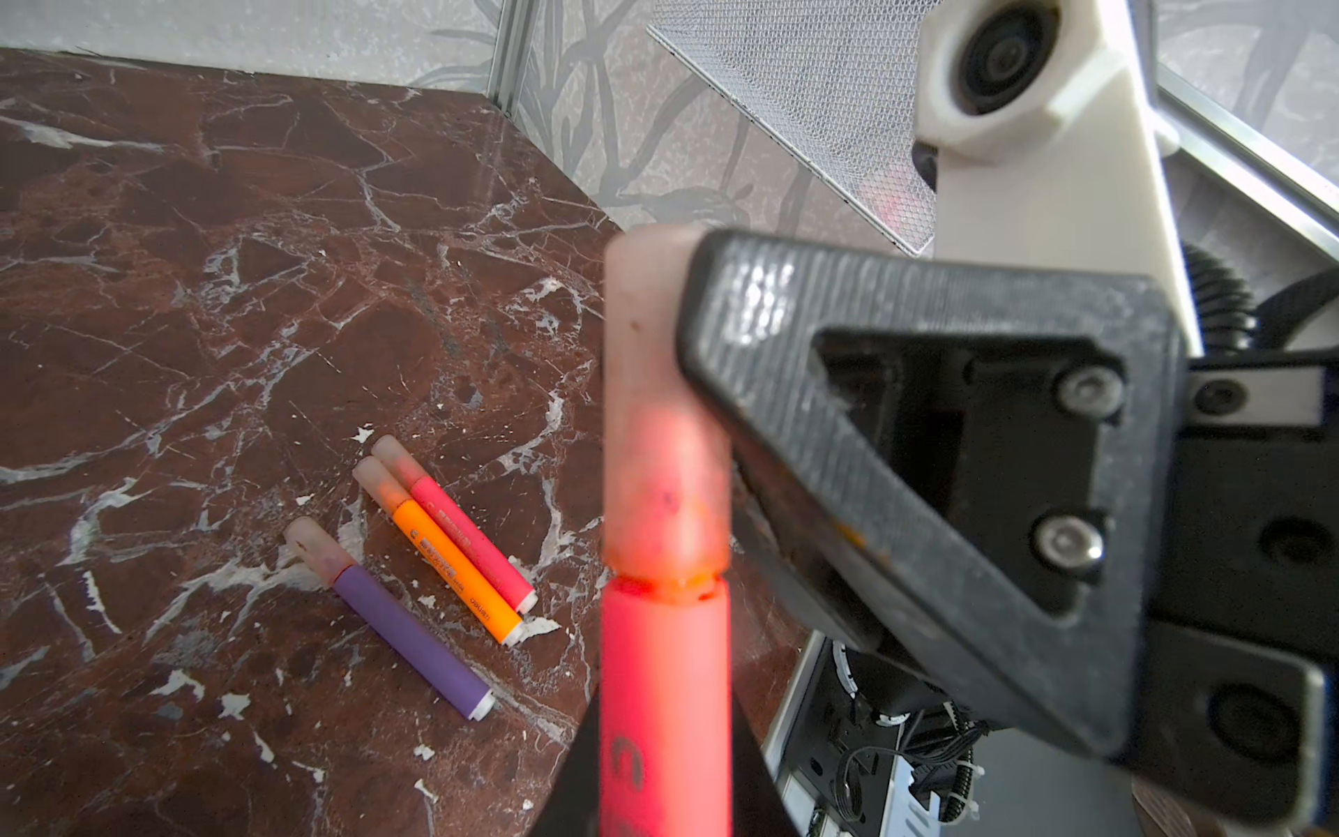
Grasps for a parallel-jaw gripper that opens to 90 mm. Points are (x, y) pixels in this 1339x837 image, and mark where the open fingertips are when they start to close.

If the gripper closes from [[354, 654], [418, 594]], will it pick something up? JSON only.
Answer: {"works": true}

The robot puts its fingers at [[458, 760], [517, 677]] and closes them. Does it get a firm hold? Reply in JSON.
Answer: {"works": false, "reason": "slips"}

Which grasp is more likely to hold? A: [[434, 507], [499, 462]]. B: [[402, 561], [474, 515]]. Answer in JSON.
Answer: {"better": "B", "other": "finger_hits_object"}

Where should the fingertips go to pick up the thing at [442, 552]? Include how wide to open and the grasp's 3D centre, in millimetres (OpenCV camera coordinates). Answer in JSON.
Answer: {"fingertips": [[401, 568], [476, 512]], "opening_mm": 52, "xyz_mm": [-135, 69, 281]}

